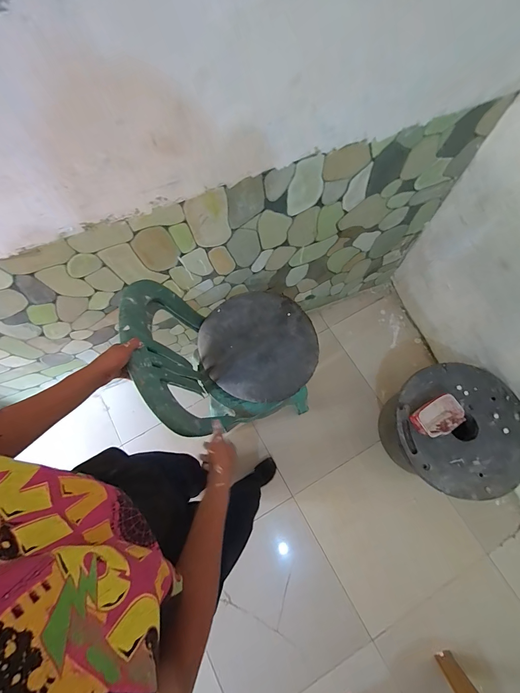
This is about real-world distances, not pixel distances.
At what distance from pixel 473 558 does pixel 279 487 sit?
813mm

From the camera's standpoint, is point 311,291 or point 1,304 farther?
point 311,291

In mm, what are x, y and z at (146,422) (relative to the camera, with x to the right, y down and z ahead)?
(-574, 383, 1540)

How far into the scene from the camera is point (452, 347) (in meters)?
1.435

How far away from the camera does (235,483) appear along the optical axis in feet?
4.411

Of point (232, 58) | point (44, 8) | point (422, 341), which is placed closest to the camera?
point (44, 8)

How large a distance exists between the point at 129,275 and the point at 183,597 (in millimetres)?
782

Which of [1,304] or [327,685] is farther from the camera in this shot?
[327,685]

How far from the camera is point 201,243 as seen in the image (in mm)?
896

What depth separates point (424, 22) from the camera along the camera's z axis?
567 millimetres

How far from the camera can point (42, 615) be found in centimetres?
20.2

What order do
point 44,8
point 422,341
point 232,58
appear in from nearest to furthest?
point 44,8 < point 232,58 < point 422,341

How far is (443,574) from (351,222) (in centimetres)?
144.1

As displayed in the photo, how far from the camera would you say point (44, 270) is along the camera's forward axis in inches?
30.01

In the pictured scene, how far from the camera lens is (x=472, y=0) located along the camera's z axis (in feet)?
1.856

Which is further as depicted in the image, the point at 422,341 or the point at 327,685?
the point at 422,341

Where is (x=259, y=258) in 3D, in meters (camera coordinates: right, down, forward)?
(-0.001, -0.309, 1.079)

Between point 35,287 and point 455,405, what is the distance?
54.59 inches

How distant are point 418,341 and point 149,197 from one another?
4.855ft

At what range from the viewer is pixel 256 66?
53.3 cm

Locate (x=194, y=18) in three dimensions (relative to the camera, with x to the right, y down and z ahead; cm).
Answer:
(-9.8, -48.9, 45.6)

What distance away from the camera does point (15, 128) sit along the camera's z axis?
18.83 inches

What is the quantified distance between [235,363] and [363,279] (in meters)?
0.976
